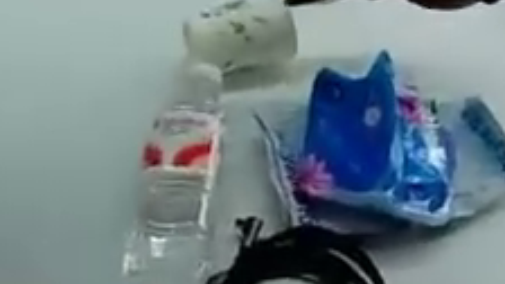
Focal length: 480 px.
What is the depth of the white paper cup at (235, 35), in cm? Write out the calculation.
Physical size ≈ 9.0 cm
Opposite edges: (185, 44), (294, 25)
Apparent size = √((294 - 185)² + (44 - 25)²) = 111 px
Depth = focal length × physical size / apparent size = 480 × 9.0 / 111 = 38.9 cm
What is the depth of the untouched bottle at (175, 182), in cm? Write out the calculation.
Physical size ≈ 4.5 cm
Opposite edges: (139, 180), (213, 186)
Apparent size = √((213 - 139)² + (186 - 180)²) = 74 px
Depth = focal length × physical size / apparent size = 480 × 4.5 / 74 = 29.2 cm
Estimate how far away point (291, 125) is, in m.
0.373
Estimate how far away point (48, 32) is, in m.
0.429
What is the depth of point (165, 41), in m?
0.428
